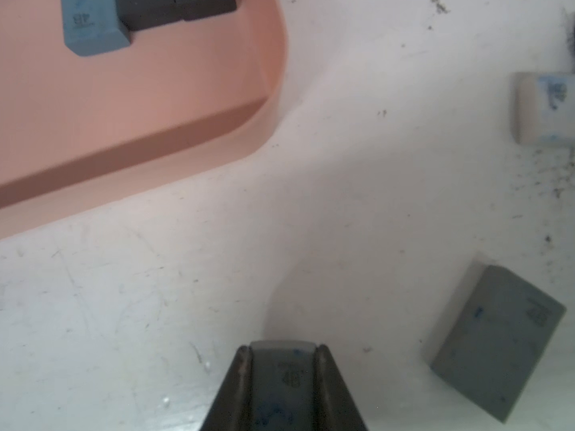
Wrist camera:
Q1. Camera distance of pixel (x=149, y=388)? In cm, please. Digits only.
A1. 11.2

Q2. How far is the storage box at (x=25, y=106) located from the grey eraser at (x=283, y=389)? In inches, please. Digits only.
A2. 6.2

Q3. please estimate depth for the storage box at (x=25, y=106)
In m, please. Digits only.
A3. 0.120

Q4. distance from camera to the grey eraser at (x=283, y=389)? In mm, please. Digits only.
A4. 84

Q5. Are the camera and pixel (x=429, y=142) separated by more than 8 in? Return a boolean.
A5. false

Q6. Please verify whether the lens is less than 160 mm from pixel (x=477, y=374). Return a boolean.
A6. true

